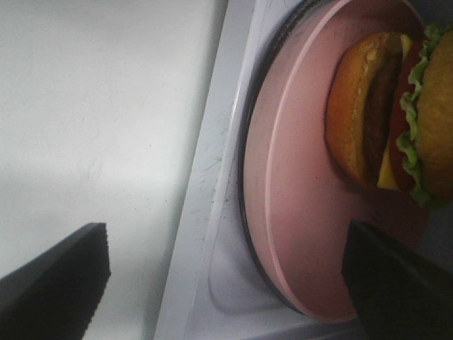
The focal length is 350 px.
Operator: Relative to the gripper in the camera image, which side does the burger occupy, left or right?
Robot: right
Operator: Trimming one side off the image so that the burger is cut out, which side goes, the left or right?
Robot: right
